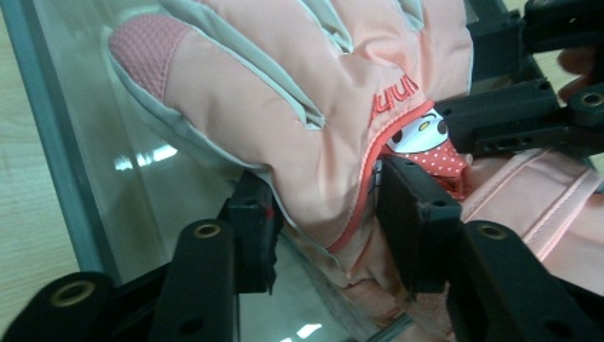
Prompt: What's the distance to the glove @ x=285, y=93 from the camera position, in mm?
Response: The depth is 84 millimeters.

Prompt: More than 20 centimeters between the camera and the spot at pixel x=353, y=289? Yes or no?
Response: no

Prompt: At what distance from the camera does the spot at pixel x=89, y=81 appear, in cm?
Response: I'd estimate 15.7 centimeters.

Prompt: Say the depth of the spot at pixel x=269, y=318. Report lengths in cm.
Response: 16.0 centimeters, roughly.

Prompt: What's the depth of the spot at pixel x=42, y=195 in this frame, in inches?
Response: 5.8 inches or so.

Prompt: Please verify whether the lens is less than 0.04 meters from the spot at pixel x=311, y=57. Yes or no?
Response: no

